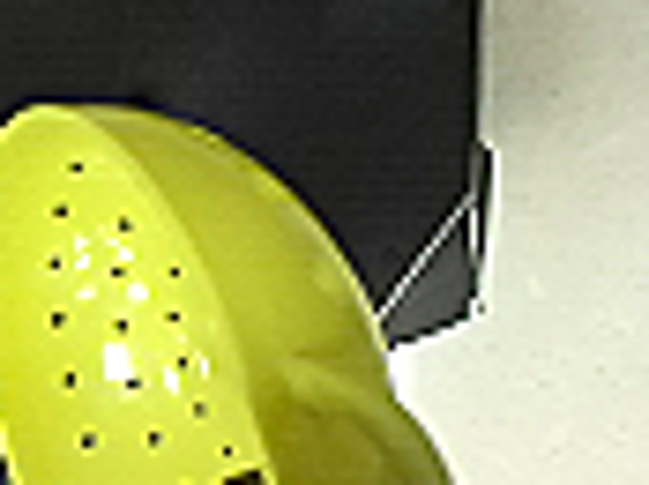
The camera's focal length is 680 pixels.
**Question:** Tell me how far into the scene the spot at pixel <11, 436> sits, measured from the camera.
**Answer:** about 199 mm

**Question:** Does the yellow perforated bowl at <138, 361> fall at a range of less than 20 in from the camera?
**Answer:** yes

